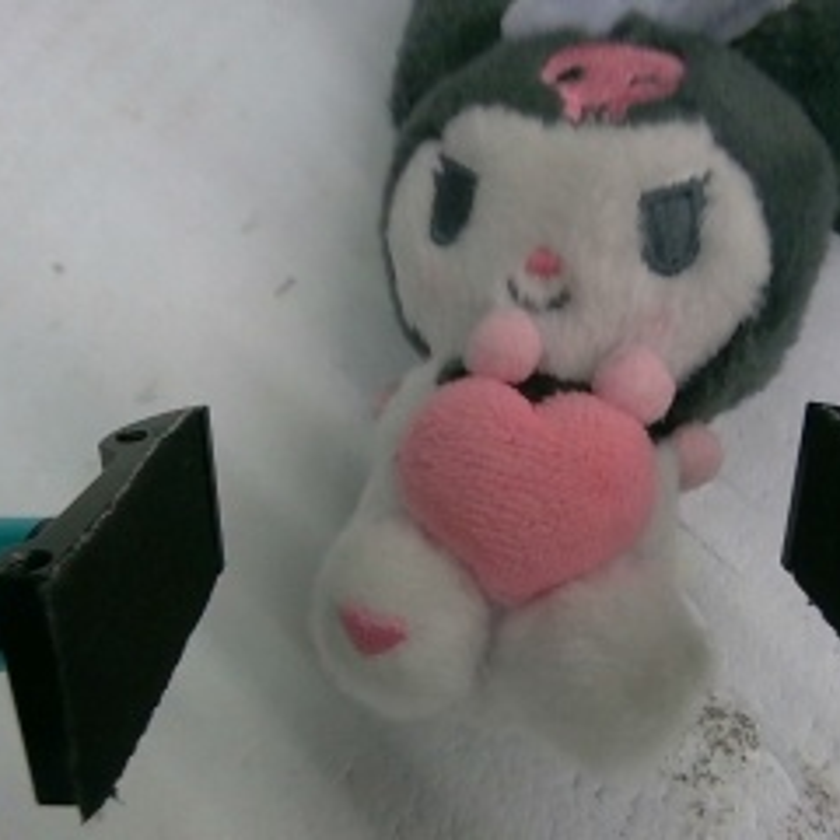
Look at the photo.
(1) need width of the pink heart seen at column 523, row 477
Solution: About 3 cm, judging by the image.
